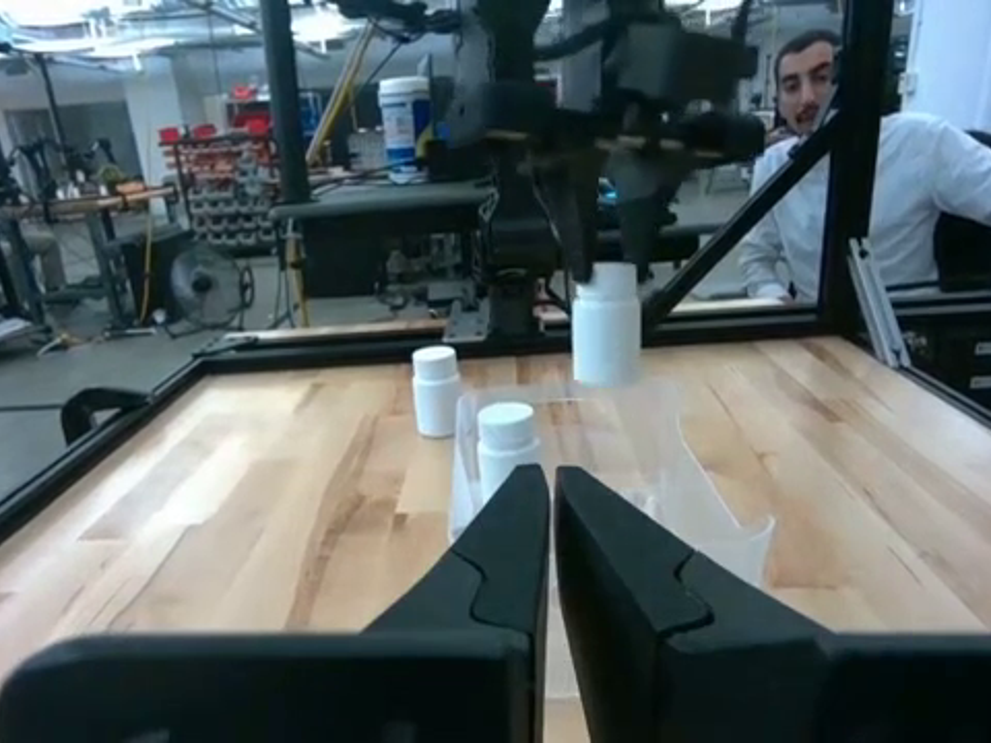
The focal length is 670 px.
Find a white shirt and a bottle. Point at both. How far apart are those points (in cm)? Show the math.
White shirt: pixel (944, 174), depth ≈ 91.7 cm
Bottle: pixel (434, 360), depth ≈ 56.4 cm
Offset in the image plane ≈ 72.9 cm
Depth offset = 91.7 − 56.4 = 35.3 cm
Distance = √(offset in the image plane² + depth offset²) = √(72.9² + 35.3²) = 81.0 cm
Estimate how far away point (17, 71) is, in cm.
369.0
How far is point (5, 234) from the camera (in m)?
3.456
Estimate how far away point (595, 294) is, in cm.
39.6
